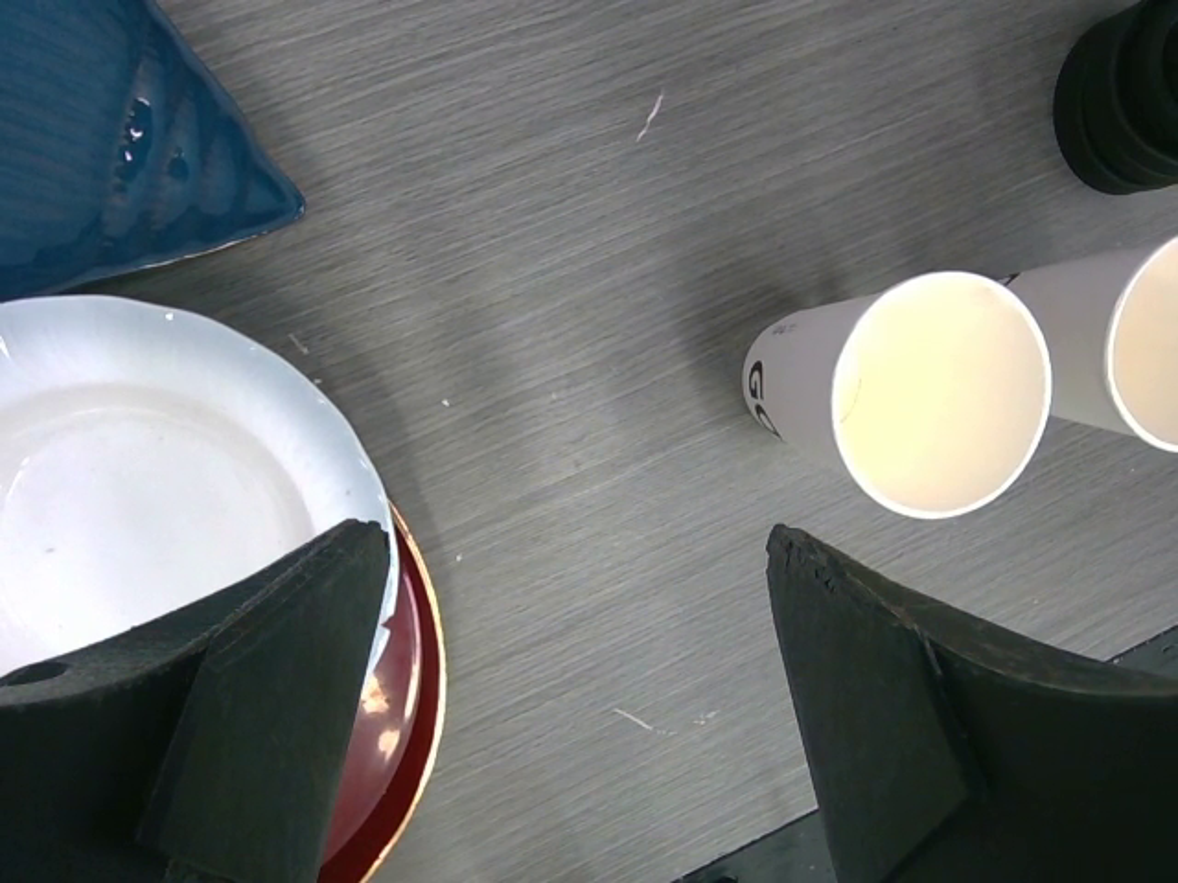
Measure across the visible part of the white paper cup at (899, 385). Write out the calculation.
Physical size: about 8.4 cm
Edge pixels: (873, 296), (939, 518)
Size in the image = sqrt((939 - 873)^2 + (518 - 296)^2) = 232 px
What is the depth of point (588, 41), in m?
0.315
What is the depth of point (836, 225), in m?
0.351
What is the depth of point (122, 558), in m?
0.298
